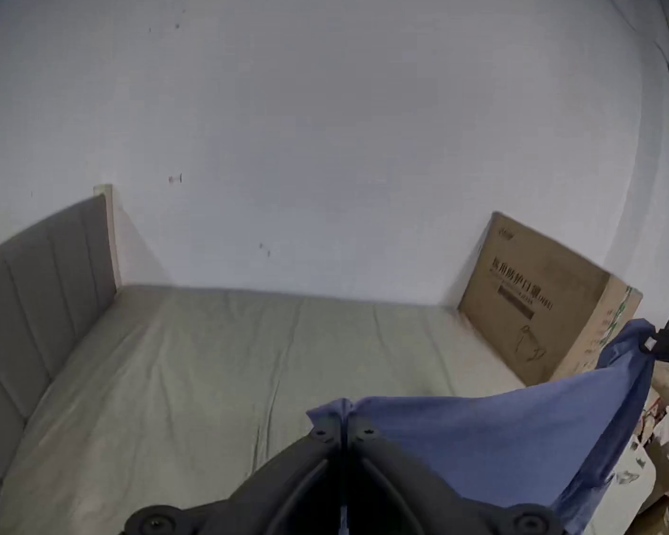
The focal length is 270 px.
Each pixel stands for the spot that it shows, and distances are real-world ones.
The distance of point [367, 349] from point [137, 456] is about 0.677 meters.
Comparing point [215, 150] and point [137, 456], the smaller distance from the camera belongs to point [137, 456].
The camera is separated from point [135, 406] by 0.429 meters.
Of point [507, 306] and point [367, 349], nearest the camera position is point [367, 349].
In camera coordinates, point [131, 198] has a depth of 0.770 meters.
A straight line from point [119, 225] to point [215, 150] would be 0.454 meters long.
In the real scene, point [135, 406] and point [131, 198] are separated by 0.705 meters, point to point.
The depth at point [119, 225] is 0.791 meters.
